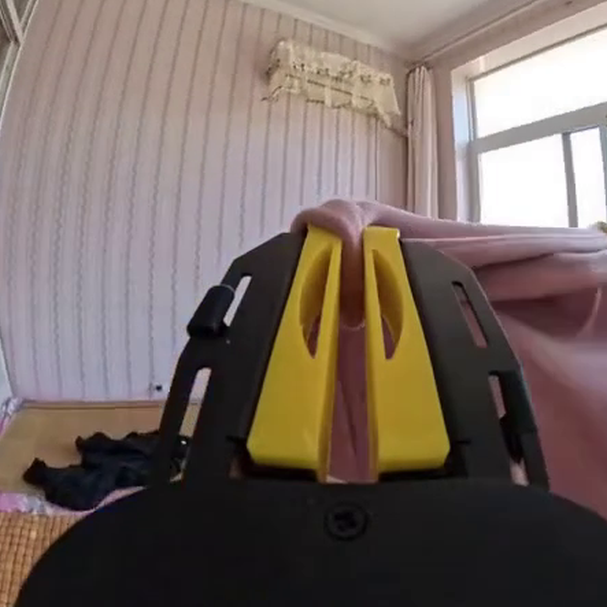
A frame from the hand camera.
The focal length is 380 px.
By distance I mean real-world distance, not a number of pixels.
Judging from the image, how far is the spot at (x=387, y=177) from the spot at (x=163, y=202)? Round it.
Approximately 1.5 m
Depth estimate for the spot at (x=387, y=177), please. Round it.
Approximately 2.5 m
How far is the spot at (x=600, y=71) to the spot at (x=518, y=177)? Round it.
Approximately 0.9 m
